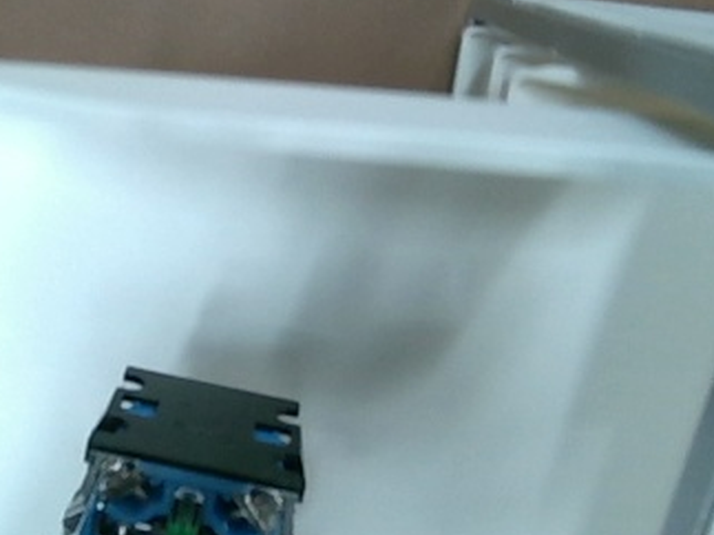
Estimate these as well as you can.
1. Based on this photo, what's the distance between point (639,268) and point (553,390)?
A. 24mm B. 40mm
B.
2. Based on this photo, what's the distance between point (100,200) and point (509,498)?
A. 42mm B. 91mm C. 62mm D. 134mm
D.
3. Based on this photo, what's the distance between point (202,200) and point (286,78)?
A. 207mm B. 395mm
A.
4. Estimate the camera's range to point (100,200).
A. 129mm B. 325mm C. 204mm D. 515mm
C.
